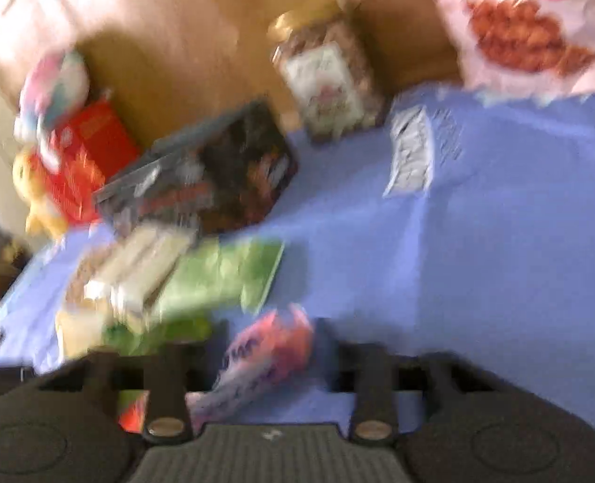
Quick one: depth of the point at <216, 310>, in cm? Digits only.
21.1
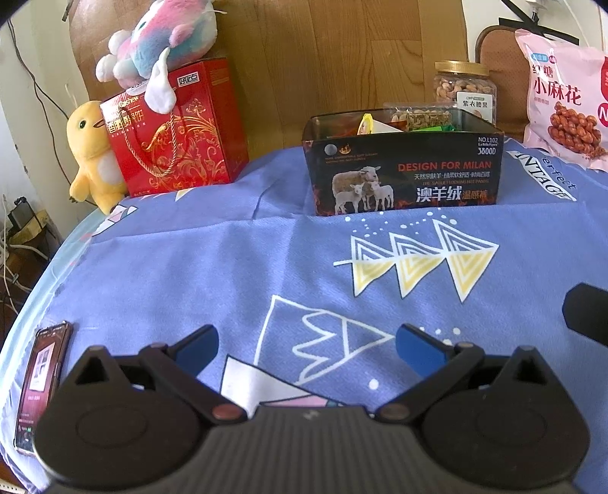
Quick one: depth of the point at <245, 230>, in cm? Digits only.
29.2
